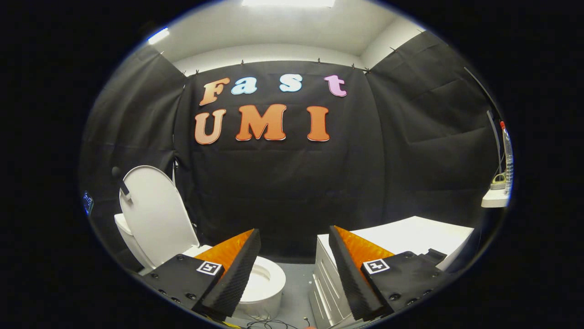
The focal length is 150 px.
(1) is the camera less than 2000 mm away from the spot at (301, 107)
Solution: yes
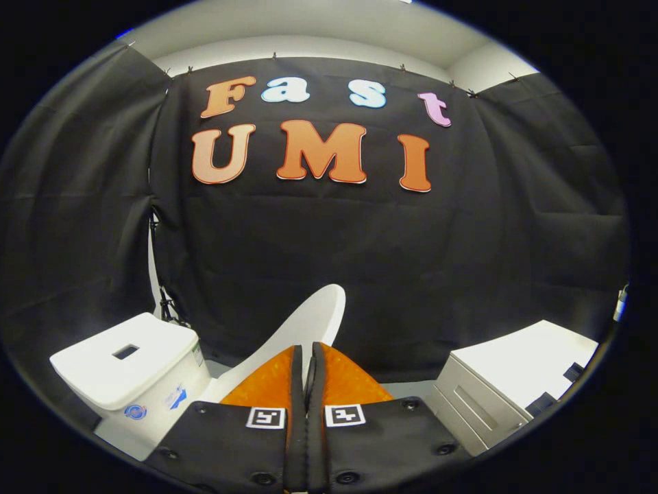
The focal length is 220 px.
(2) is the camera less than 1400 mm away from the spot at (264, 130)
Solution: yes
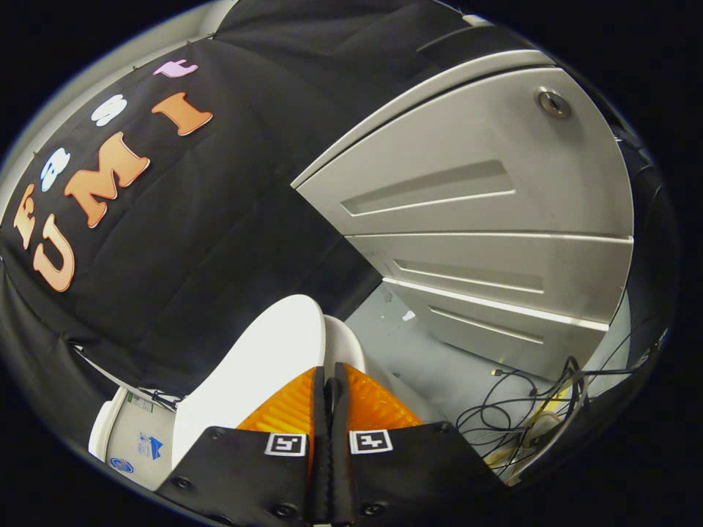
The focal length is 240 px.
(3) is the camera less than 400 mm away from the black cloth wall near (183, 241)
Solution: no
